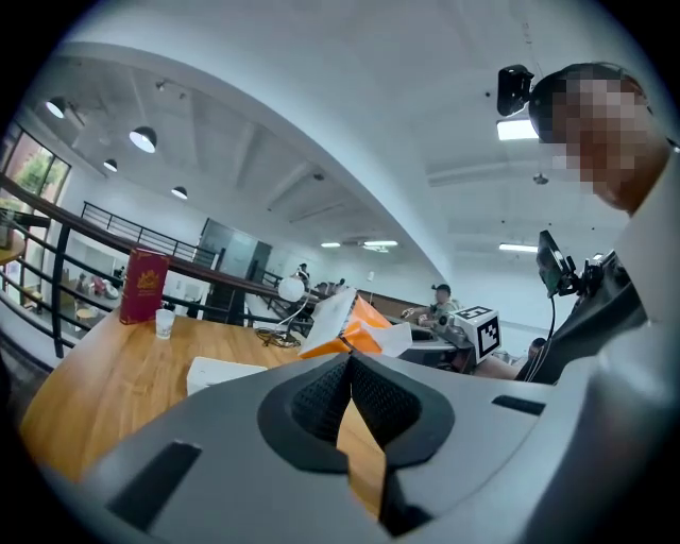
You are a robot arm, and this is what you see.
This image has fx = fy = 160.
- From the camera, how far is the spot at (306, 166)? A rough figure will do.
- Its depth is about 315 centimetres.
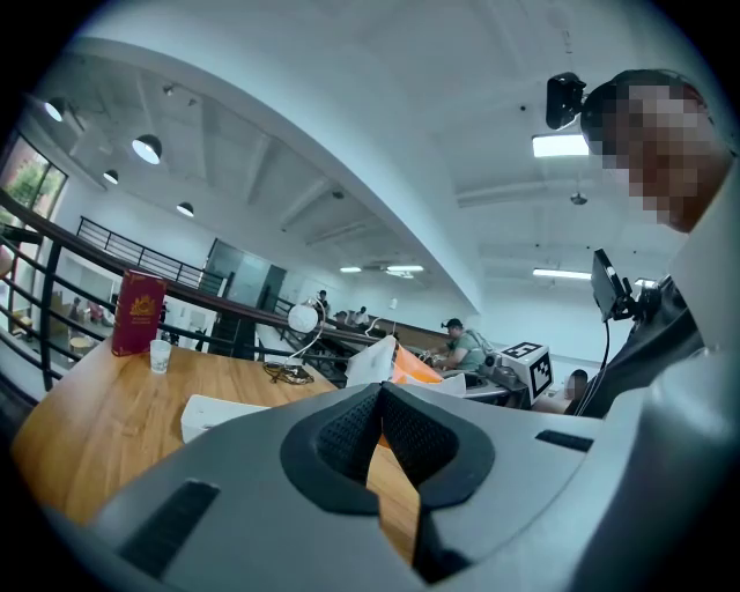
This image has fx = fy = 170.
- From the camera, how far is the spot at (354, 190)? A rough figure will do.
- Its depth is about 143 centimetres.
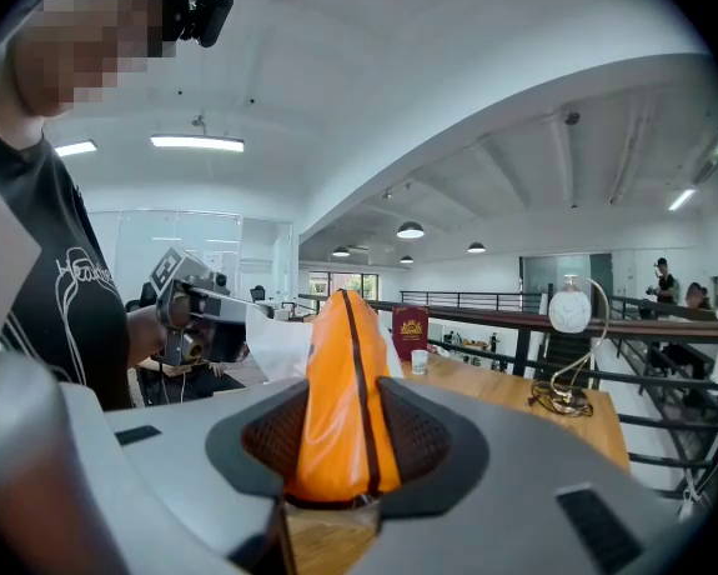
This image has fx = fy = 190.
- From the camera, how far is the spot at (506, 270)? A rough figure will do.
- Its depth is about 537 centimetres.
